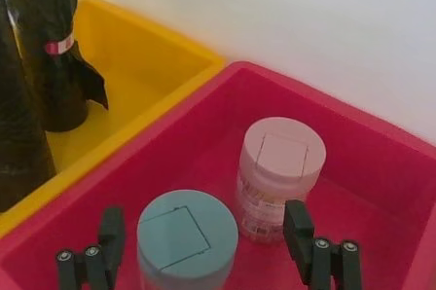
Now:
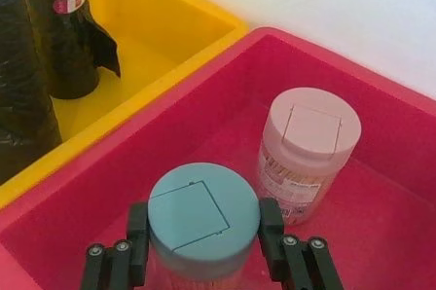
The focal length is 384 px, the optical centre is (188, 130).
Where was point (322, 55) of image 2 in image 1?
[292, 86]
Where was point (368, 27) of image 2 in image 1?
[331, 61]
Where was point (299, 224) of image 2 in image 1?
[277, 242]
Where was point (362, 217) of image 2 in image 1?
[334, 233]
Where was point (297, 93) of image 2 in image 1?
[269, 123]
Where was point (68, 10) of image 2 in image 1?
[59, 51]
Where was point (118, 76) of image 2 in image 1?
[106, 108]
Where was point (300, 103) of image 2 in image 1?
[271, 132]
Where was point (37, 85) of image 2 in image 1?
[32, 121]
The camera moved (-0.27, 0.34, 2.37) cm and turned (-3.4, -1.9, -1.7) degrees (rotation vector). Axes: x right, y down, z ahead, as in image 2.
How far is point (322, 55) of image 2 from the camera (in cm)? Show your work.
Same point in image 1: (292, 86)
Lens distortion: small
Corrected for the turn = (292, 86) rotated by (3.4, 1.9, 1.7) degrees = (308, 66)
Disparity in x = 308 - 322 = -14 px
Pixels from centre = 308 - 188 = 120 px
Depth = (focal length * move right - pixels from centre * move ahead) / disparity = (384 * (-0.27) - 120 * 2.37) / (-14) = (-103.68 - 284.4) / (-14) = -388.08 / (-14) = 27.7 cm
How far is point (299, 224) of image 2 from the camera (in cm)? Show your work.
Same point in image 1: (277, 242)
Lens distortion: small
Corrected for the turn = (277, 242) rotated by (3.4, 1.9, 1.7) degrees = (286, 221)
Disparity in x = 286 - 299 = -13 px
Pixels from centre = 286 - 188 = 98 px
Depth = (focal length * move right - pixels from centre * move ahead) / disparity = (384 * (-0.27) - 98 * 2.37) / (-13) = (-103.68 - 232.26) / (-13) = -335.94 / (-13) = 25.8 cm
